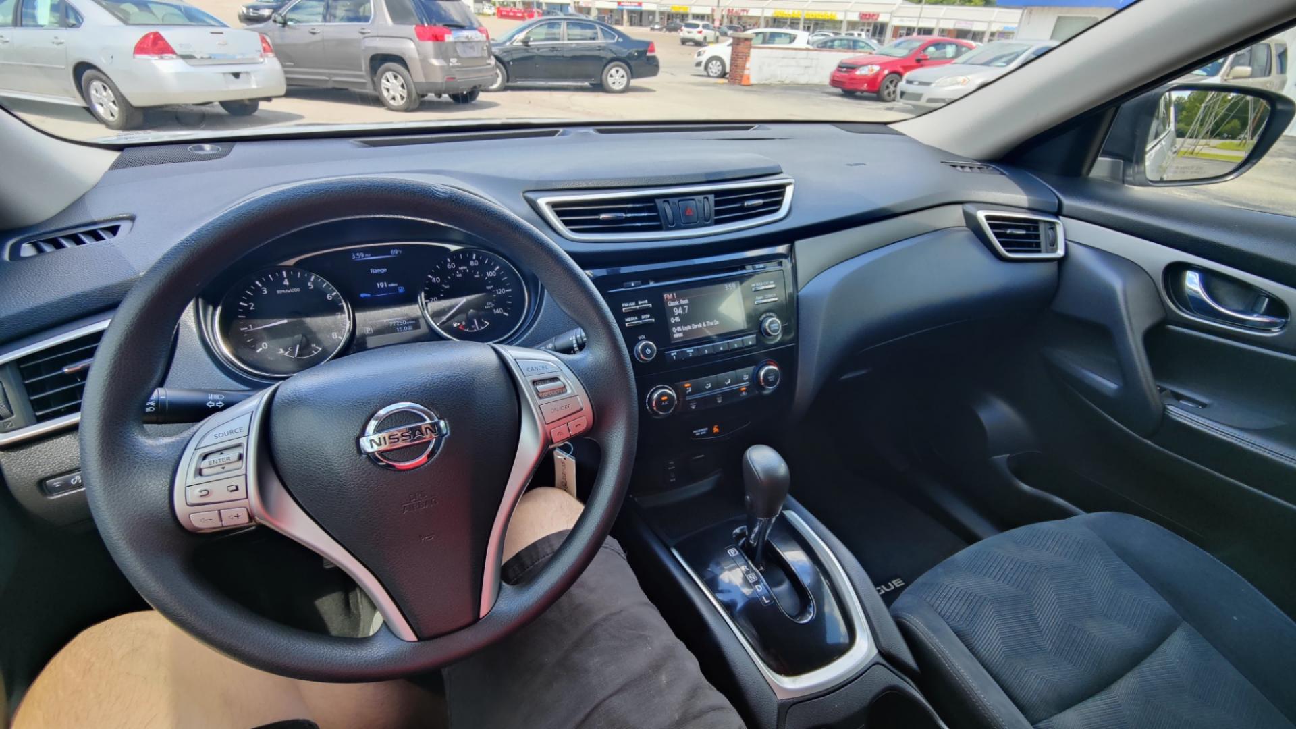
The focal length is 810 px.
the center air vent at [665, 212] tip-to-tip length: 282 mm
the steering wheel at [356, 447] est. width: 364 mm
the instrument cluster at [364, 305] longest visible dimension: 302 mm
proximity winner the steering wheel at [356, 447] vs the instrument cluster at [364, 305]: the steering wheel
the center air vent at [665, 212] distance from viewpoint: 937 mm
